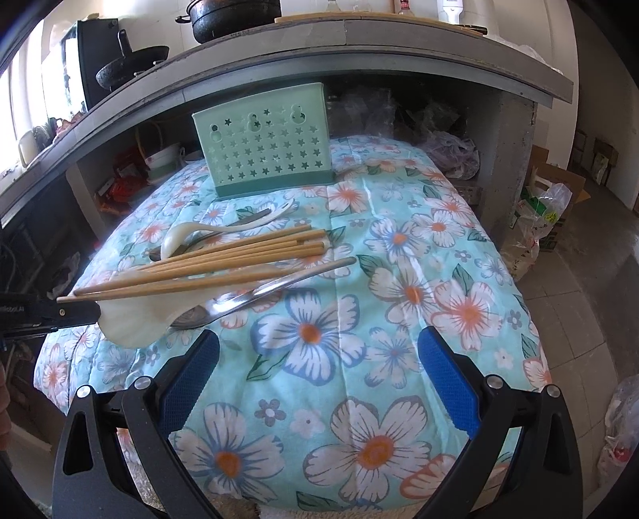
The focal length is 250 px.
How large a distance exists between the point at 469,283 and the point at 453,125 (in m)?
0.641

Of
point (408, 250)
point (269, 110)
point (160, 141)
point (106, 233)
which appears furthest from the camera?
point (160, 141)

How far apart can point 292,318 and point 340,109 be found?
0.624m

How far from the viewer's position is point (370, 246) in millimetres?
223

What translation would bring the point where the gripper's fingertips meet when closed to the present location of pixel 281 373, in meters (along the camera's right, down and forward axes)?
(-0.023, 0.032, 0.013)

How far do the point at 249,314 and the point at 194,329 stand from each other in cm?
4.7

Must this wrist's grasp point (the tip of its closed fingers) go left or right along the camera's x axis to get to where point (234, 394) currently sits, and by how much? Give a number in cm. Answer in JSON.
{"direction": "left", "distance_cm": 5.2}

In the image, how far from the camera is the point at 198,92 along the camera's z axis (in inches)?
16.04

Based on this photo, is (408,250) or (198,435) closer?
(198,435)

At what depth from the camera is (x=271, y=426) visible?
0.114 m

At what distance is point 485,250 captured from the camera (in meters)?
0.214

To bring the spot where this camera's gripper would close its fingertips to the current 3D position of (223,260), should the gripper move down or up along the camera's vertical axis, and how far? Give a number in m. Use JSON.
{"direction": "up", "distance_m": 0.039}

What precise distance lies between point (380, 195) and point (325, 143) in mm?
96

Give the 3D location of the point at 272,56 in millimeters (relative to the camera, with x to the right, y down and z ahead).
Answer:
(-82, -383, 328)

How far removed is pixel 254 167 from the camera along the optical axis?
31.4 centimetres

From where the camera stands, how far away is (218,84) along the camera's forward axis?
0.395 metres

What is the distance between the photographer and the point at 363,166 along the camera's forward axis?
34.6cm

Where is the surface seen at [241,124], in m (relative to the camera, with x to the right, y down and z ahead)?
(-0.097, -0.181, 0.273)

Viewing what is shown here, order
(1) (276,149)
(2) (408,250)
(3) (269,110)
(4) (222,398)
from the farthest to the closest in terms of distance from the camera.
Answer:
(1) (276,149) > (3) (269,110) > (2) (408,250) > (4) (222,398)

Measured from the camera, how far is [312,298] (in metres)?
0.179

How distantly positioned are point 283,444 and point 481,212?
2.374 feet

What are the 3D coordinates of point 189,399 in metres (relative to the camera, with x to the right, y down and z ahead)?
(-0.049, 0.052, 0.075)

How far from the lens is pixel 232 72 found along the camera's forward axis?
373 mm

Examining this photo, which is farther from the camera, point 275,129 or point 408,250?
point 275,129

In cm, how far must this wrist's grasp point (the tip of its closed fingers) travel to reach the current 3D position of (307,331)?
3.6

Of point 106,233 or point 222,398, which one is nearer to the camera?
point 222,398

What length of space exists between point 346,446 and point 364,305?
10.0 centimetres
